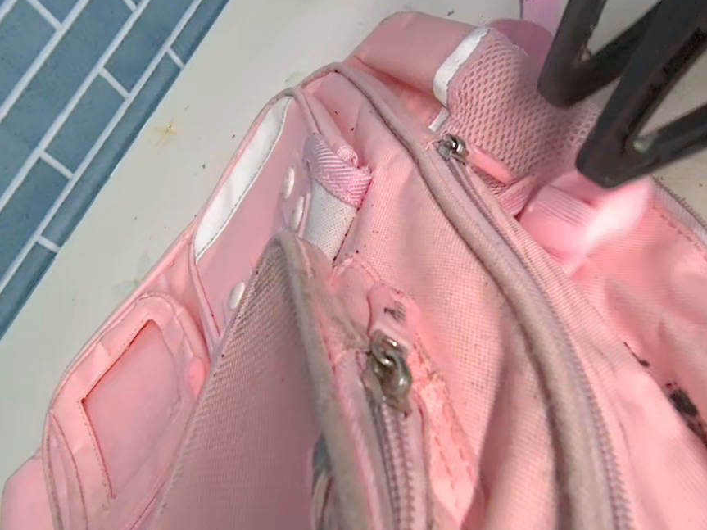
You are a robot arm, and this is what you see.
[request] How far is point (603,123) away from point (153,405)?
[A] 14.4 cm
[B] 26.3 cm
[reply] [B]
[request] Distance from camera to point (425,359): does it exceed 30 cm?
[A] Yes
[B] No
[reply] [B]
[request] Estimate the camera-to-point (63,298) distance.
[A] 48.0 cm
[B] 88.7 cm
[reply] [A]
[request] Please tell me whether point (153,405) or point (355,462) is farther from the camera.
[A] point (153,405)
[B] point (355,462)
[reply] [A]
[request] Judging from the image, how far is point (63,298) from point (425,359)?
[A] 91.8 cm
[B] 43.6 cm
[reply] [B]
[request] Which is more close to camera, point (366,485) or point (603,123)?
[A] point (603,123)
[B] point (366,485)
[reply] [B]
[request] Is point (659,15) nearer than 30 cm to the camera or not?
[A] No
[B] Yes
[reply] [B]
